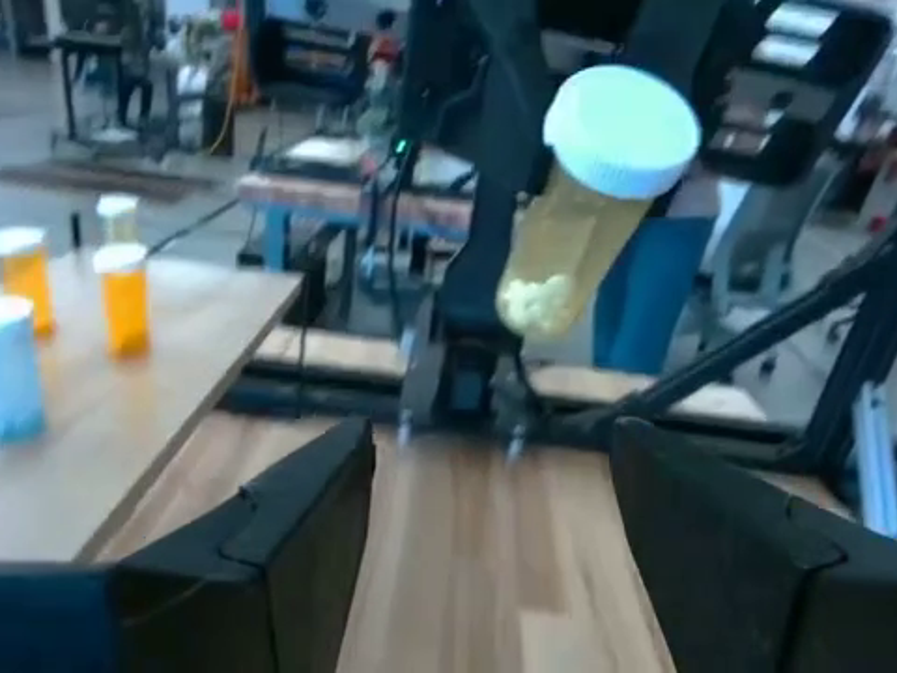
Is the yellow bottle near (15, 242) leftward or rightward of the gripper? left
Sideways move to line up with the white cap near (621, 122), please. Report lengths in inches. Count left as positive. -0.9
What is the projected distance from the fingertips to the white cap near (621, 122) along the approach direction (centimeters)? 2.5
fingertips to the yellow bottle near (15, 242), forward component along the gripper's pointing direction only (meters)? 0.250
